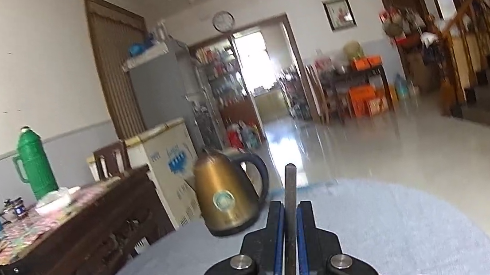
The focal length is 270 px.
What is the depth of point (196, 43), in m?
4.40
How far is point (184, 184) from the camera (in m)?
2.17
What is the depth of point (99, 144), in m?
1.98
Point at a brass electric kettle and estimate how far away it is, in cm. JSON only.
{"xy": [231, 203], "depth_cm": 66.7}
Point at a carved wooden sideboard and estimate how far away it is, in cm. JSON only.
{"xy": [85, 247], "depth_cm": 53.6}
